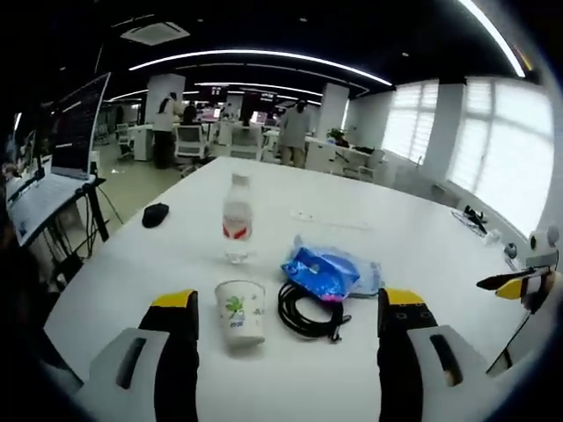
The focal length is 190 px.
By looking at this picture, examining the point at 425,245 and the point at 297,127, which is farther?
the point at 297,127

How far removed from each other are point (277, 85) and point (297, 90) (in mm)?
690

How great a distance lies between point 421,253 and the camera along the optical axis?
48.4 cm

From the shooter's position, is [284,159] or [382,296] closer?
[382,296]

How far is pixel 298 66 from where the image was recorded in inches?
159.88

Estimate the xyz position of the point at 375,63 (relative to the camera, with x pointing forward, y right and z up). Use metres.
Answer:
(2.925, 2.010, 3.357)

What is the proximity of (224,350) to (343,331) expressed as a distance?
186mm

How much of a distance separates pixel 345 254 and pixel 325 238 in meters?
0.08

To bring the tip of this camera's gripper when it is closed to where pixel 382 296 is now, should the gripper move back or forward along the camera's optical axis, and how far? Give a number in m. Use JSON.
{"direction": "back", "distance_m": 0.030}

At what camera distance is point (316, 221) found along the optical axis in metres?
0.56

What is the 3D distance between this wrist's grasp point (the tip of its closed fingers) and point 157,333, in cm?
9.1

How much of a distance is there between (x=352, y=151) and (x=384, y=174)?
0.75m

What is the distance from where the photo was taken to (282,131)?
271.2cm

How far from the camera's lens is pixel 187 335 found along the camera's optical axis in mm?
60

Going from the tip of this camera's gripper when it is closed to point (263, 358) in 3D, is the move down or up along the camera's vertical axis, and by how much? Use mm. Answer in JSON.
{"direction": "down", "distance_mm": 153}

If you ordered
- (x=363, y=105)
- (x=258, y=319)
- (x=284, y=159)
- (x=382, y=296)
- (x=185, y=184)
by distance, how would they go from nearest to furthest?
(x=382, y=296) < (x=258, y=319) < (x=185, y=184) < (x=284, y=159) < (x=363, y=105)

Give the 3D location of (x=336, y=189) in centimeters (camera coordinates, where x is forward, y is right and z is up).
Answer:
(88.1, 23.7, 9.8)

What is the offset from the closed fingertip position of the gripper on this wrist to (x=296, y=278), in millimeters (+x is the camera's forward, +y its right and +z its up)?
(188, 17, -70)

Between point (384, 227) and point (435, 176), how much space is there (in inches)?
108.57

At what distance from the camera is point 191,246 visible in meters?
0.36

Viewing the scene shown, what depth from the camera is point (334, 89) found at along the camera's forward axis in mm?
5093

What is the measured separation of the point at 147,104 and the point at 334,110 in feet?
18.43

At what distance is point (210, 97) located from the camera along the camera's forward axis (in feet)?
9.24

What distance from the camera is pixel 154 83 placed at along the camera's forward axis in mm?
2939

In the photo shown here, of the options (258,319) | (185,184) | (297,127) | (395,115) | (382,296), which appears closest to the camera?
(382,296)

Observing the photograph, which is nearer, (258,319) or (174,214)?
(258,319)

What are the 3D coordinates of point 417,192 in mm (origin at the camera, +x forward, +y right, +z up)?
(1664, 1412, 191)
